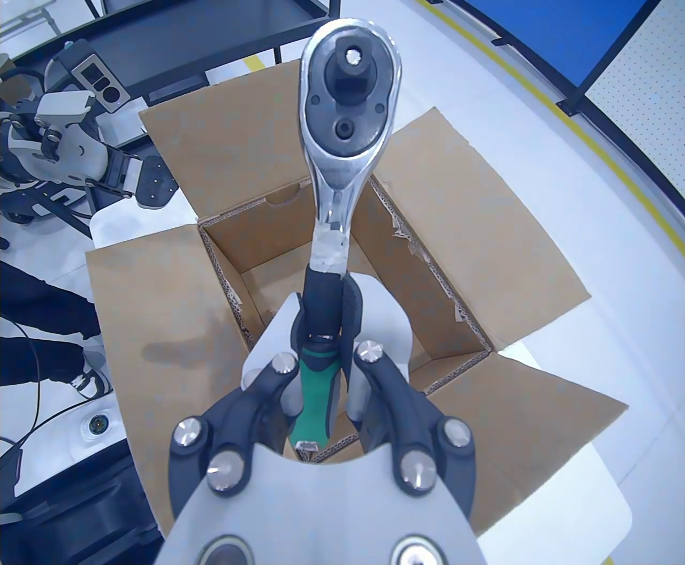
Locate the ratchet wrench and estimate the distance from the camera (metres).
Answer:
[343,106], 0.089 metres

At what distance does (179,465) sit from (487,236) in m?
0.333

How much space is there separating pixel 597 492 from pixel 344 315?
1.873ft

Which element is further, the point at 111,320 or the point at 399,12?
the point at 399,12

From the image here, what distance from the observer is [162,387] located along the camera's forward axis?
22.9 cm

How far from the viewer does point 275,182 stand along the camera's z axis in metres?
0.329

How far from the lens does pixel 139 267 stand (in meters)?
0.273

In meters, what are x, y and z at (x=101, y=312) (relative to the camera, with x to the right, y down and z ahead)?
(-0.229, 0.025, 0.245)

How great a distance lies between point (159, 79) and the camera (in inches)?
18.90

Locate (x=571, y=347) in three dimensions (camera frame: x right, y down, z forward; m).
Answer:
(1.040, 0.268, 1.092)

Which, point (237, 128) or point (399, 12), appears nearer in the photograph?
point (237, 128)

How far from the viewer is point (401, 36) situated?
179.8 cm

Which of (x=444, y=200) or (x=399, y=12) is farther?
(x=399, y=12)

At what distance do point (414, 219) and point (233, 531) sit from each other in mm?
318

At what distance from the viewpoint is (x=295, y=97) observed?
0.301 meters

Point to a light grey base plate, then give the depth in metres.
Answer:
(321,510), 0.053 metres

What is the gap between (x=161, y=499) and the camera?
0.196 meters

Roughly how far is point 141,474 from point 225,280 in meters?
0.183

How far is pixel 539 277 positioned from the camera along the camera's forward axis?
27.9 cm
